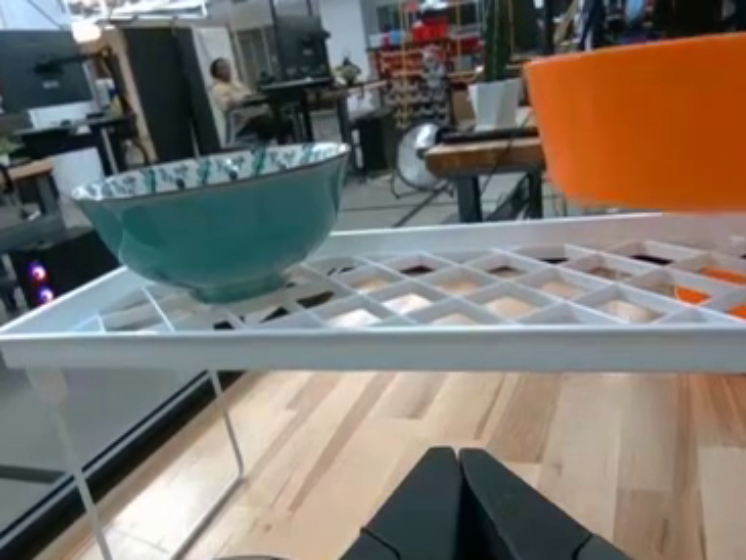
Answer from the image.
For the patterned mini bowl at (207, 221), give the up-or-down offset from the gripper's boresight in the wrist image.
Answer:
Up 0.9 inches
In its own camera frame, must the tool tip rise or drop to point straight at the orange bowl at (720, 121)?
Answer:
Up
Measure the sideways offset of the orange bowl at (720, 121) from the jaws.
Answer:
Right 3.0 inches
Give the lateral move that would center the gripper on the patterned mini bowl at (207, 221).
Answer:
Left 3.5 inches
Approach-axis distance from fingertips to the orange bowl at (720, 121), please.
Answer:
~3.7 inches
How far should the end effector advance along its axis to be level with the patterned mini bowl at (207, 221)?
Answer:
~6.4 inches
